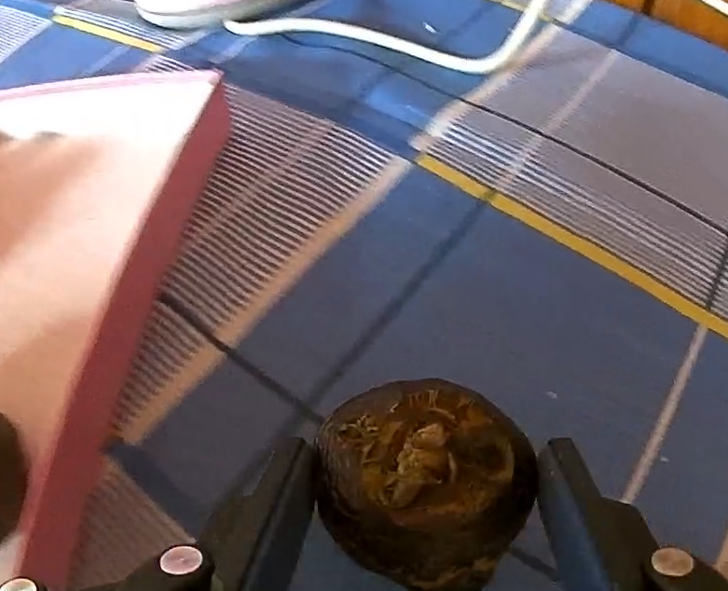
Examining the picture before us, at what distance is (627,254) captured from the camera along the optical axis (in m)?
0.202

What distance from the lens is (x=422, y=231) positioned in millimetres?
211

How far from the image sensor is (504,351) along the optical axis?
0.594 feet

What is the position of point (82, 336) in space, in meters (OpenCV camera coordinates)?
(-0.100, 0.014, 0.186)

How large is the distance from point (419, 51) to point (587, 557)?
26.2 cm

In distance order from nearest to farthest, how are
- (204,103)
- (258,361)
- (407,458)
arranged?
(407,458), (258,361), (204,103)

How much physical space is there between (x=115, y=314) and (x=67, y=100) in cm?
14.8

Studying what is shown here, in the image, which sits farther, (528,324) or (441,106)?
(441,106)

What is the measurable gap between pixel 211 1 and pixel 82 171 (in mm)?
139

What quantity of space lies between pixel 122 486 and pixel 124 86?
176 millimetres

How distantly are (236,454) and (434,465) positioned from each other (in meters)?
0.078

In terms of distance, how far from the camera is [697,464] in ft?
0.507

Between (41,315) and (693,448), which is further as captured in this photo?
(41,315)

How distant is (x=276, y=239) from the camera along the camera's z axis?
211 mm

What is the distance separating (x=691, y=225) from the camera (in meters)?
0.209

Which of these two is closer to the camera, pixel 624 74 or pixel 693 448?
pixel 693 448

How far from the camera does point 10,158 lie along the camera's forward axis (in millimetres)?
255

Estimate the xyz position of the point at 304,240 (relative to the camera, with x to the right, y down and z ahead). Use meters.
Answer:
(-0.022, -0.020, 0.209)

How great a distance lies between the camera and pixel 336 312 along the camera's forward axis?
191mm

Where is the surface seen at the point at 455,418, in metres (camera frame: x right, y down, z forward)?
(0.019, 0.025, 0.116)

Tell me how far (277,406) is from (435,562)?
0.081 meters

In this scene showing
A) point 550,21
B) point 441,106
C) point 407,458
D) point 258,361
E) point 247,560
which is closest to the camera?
point 247,560

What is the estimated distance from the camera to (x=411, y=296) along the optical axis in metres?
0.194
